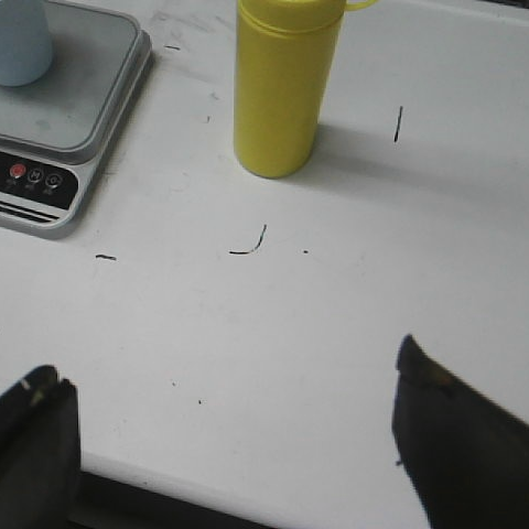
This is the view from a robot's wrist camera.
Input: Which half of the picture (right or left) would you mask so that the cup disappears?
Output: left
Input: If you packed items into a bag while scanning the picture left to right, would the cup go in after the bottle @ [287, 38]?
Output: no
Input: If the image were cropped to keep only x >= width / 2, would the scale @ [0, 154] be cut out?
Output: yes
